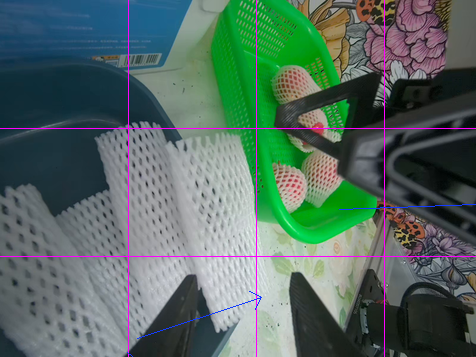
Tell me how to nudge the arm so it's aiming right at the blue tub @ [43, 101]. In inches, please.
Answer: 6.6 inches to the left; 2.5 inches up
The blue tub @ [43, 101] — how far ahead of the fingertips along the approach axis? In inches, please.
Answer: 4.3 inches
